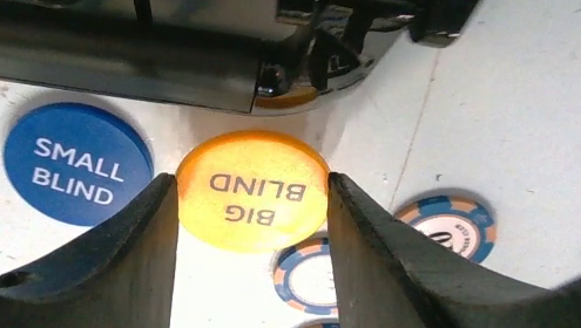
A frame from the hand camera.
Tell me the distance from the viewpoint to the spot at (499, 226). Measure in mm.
It's 187 millimeters away.
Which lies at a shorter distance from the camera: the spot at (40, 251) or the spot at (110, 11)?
I'd say the spot at (110, 11).
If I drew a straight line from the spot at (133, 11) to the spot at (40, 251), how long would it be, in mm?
That's roughly 107 millimeters.
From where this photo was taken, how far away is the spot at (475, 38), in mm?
Somewhere near 143 millimeters.
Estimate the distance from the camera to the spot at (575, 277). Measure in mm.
Around 209 millimeters.
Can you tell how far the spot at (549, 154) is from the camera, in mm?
Its depth is about 169 millimeters.
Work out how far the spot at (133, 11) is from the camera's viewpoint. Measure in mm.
The spot at (133, 11) sits about 133 millimeters away.
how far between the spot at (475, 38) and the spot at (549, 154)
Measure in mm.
They're about 52 millimeters apart.
